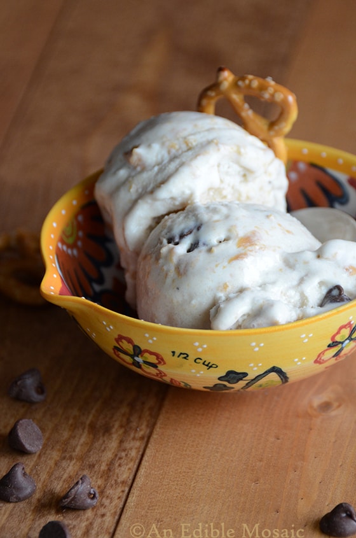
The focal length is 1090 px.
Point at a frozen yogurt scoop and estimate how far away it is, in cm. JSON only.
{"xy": [240, 269], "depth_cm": 30.1}
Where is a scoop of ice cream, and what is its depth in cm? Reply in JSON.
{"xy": [181, 176], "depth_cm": 32.2}
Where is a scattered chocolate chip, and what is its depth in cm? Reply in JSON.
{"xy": [81, 495], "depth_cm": 29.6}
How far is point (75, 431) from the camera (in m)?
0.322
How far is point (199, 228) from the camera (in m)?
0.313
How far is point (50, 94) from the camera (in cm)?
47.3
